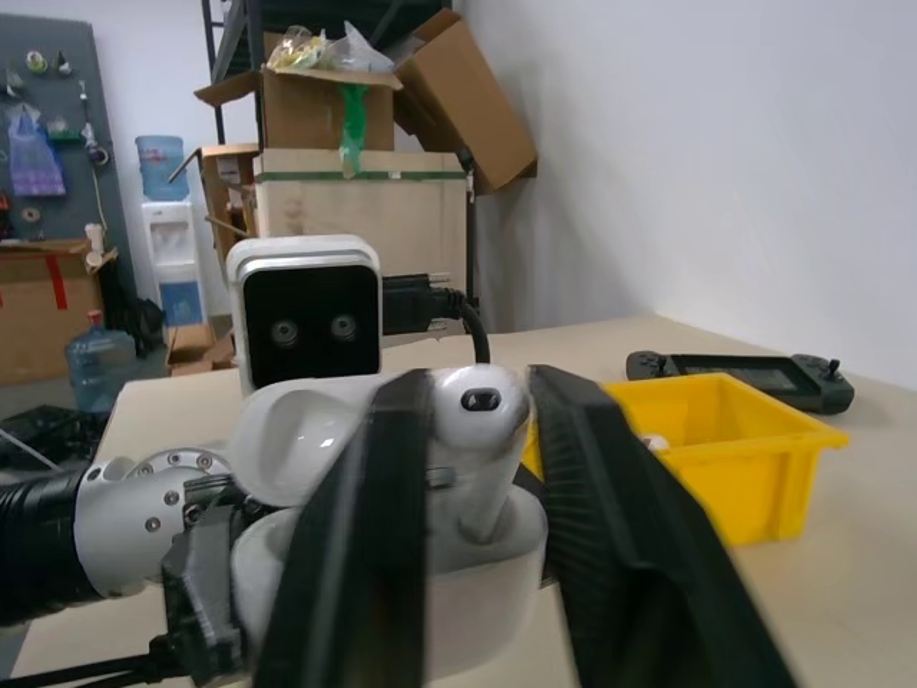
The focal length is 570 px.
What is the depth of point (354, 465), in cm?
6.9
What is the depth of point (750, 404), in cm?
42.1
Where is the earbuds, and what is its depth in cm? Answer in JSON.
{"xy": [476, 409], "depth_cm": 8.8}
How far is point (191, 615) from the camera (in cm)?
9.6
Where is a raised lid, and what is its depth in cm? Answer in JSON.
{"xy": [295, 422], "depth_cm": 10.5}
